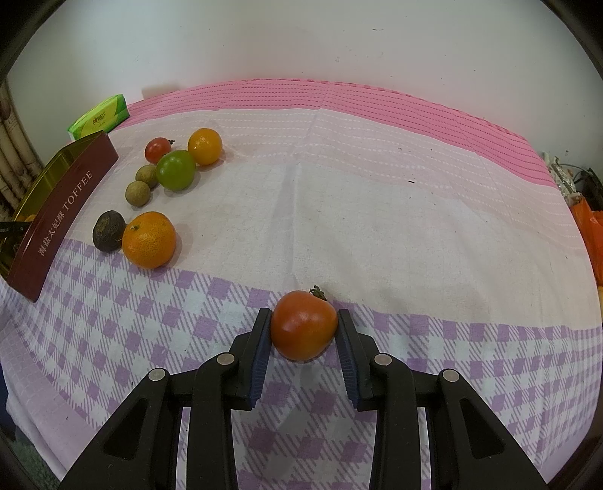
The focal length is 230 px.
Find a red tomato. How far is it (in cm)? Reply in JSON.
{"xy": [303, 325], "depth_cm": 10.0}
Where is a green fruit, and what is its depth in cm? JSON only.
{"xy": [175, 170], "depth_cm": 16.4}
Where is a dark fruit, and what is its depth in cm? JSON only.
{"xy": [108, 231], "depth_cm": 13.9}
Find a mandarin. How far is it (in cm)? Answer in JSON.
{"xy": [149, 239], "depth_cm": 12.4}
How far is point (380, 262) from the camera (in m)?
0.147
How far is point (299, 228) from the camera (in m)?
0.160
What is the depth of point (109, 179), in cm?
20.6
